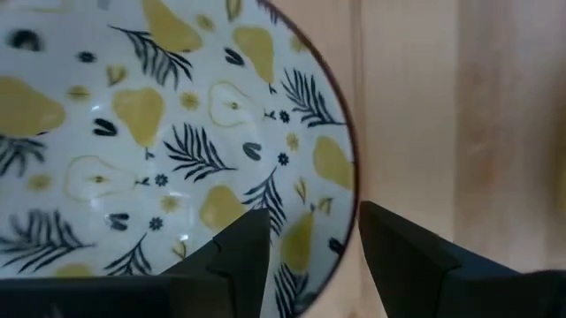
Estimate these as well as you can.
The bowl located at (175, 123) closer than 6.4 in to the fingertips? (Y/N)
Y

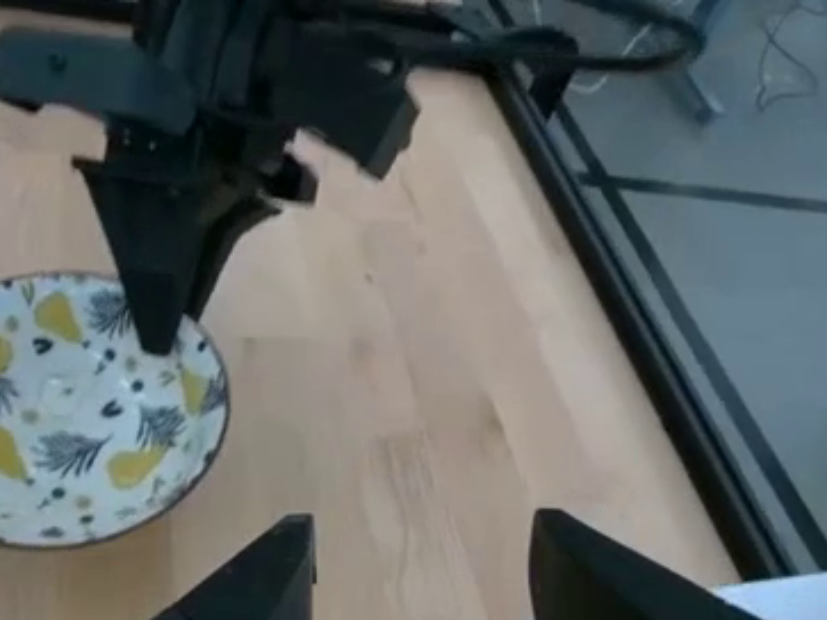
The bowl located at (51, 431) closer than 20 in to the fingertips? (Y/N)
Y

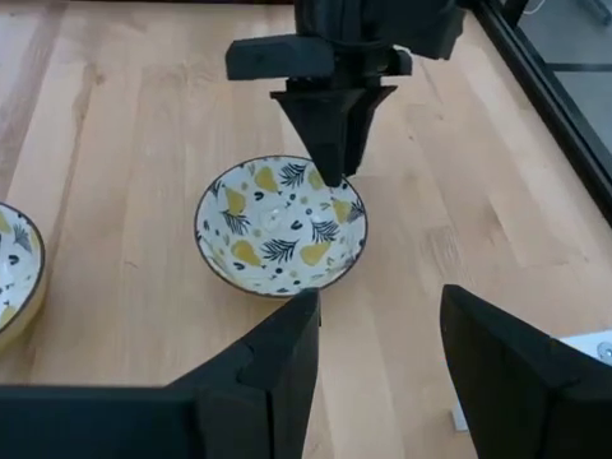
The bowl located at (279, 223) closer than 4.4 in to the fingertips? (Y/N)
N

